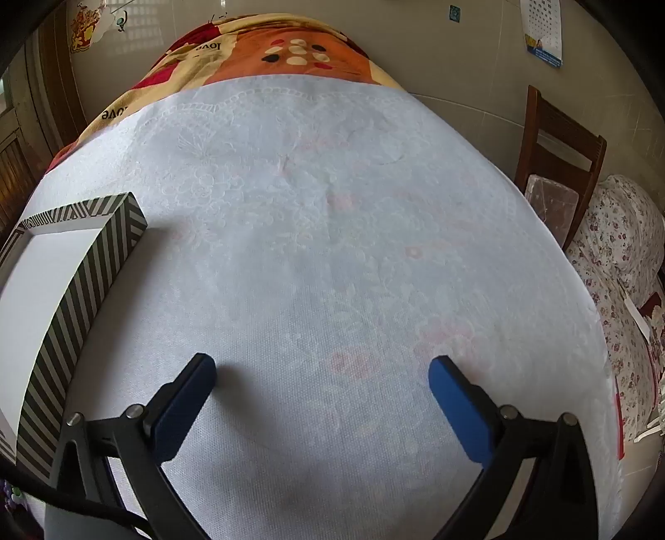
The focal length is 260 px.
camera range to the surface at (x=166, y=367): 10.9 cm
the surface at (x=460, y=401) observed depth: 7.4 cm
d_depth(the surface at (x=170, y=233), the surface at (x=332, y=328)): 4.1 cm
